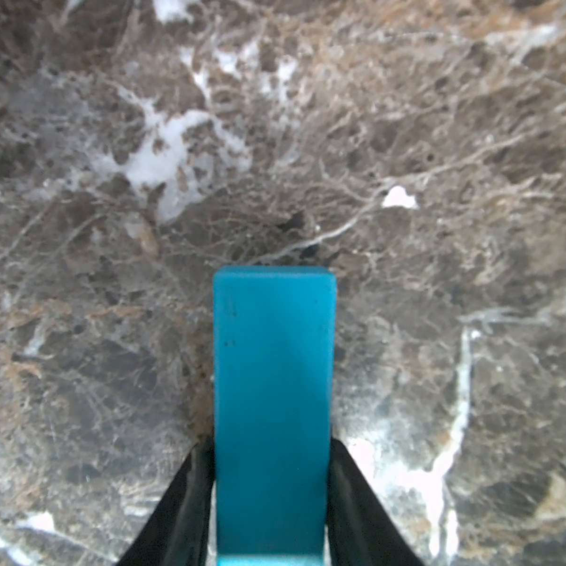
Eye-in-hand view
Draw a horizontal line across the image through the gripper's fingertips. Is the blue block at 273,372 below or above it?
Above.
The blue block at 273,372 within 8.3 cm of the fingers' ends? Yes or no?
Yes.
